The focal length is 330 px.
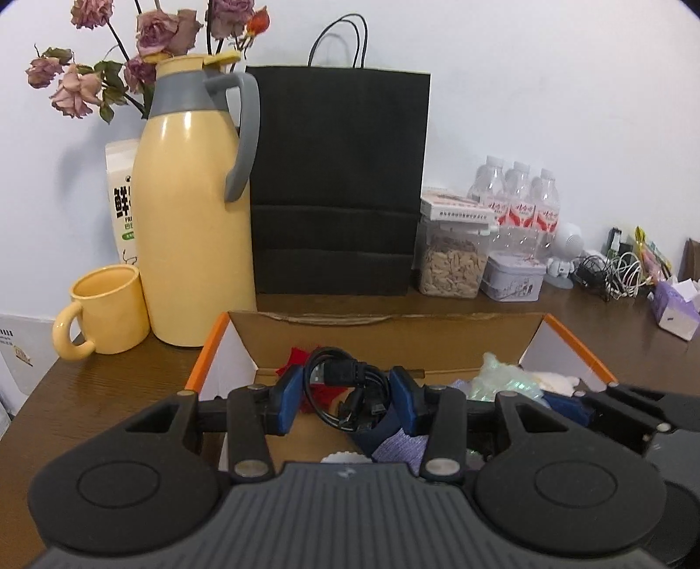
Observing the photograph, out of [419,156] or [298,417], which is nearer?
[298,417]

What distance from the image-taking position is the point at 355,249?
463 millimetres

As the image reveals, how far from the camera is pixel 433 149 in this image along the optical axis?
0.517 m

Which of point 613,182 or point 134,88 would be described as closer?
point 134,88

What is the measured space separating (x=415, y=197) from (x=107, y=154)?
0.432 meters

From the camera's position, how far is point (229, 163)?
0.287 metres

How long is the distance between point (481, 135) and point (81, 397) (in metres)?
0.701

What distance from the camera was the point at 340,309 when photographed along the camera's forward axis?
1.478 ft

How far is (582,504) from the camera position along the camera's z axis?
3.9 centimetres

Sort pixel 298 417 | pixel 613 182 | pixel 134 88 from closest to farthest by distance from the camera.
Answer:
pixel 298 417
pixel 134 88
pixel 613 182

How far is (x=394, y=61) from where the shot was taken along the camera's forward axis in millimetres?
444

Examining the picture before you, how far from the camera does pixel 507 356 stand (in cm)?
32.9

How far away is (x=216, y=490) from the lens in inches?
1.97

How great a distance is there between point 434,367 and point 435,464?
0.901 ft

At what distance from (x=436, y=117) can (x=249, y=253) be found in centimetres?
39.2

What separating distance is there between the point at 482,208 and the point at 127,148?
19.45 inches

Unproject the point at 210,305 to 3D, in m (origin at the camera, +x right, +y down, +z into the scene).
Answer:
(-0.147, 0.014, 0.328)

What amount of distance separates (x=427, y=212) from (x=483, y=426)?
0.358m

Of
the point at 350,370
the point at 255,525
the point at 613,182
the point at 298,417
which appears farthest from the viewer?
the point at 613,182

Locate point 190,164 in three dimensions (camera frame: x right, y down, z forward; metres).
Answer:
(-0.148, -0.121, 0.267)

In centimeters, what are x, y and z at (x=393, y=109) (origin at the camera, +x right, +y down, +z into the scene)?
(6.0, -24.2, 38.3)

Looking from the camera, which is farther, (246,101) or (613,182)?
(613,182)

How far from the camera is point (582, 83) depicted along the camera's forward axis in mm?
450
